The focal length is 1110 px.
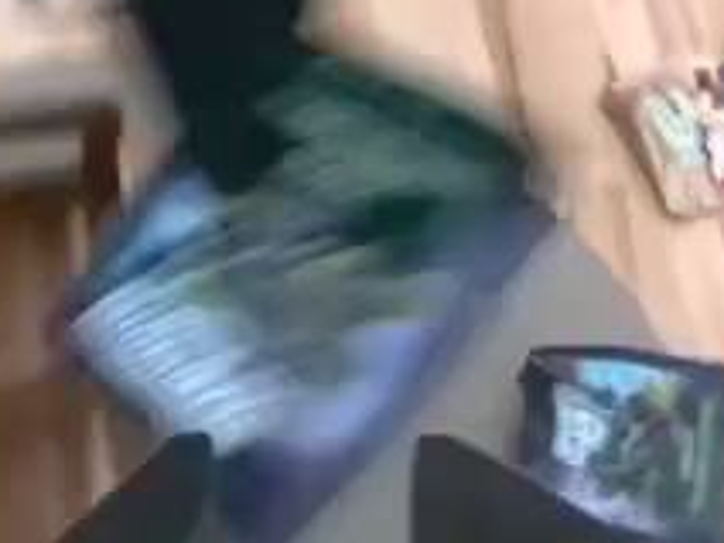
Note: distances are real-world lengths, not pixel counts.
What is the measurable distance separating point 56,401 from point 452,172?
0.203m

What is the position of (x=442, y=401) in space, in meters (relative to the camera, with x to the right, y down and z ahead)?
(0.026, 0.044, 0.381)

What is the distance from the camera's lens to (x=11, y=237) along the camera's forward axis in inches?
14.93

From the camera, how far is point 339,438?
0.521 feet

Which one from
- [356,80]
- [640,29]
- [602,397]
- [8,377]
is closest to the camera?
[356,80]

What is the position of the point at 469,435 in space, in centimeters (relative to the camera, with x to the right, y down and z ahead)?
(3.5, 5.5, 37.5)

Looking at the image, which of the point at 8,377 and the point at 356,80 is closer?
the point at 356,80

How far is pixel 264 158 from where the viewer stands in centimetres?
17.9

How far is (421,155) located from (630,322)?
9.50 inches

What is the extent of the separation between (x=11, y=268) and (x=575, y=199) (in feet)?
0.682

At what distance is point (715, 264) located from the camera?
419 millimetres

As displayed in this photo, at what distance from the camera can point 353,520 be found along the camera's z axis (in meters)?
0.357

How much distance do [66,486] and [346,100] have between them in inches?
8.02

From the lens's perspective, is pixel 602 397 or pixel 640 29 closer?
pixel 602 397

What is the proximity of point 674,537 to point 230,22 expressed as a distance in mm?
257

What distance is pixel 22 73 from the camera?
42.4 cm

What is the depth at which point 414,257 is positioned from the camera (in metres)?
0.170

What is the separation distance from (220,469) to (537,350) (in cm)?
23.3

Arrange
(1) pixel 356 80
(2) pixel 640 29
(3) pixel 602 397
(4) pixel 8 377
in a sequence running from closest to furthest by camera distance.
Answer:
1. (1) pixel 356 80
2. (4) pixel 8 377
3. (3) pixel 602 397
4. (2) pixel 640 29

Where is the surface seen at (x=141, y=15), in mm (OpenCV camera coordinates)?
(-36, -42, 178)

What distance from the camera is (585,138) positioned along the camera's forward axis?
43.9cm

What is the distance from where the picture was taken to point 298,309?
6.60 inches
